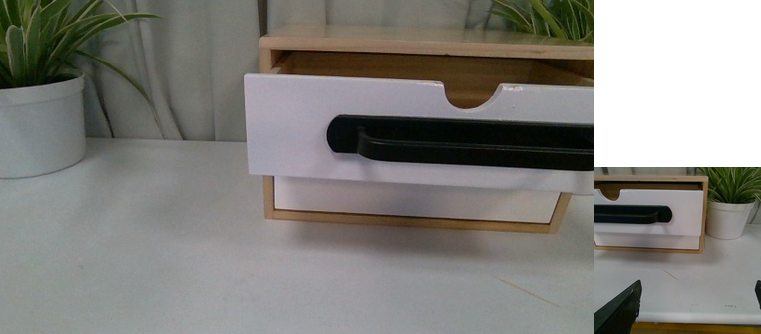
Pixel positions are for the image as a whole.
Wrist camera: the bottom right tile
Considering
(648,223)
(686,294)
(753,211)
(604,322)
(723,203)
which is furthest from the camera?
(753,211)

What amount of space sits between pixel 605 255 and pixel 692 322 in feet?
1.109

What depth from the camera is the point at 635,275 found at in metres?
0.353

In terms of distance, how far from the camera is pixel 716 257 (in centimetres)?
41.3

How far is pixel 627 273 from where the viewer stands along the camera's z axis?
360 mm

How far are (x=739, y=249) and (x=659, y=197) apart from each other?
0.323 metres

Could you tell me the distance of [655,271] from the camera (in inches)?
14.33

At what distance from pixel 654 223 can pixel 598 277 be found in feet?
0.692

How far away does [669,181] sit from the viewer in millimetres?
327

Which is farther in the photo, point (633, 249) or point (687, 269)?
point (633, 249)

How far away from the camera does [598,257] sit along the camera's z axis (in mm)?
431

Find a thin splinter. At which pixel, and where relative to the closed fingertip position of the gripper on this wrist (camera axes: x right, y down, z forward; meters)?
(670, 274), offset (-0.031, 0.037, 0.251)

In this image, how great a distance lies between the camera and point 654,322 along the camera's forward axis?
26.1 centimetres

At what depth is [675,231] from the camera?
273 millimetres

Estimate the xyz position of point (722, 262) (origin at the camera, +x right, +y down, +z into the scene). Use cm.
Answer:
(12.7, 3.4, 38.8)

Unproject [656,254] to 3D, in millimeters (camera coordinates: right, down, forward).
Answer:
(-66, 14, 435)

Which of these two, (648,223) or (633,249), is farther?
(633,249)

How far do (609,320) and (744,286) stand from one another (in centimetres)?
30.4
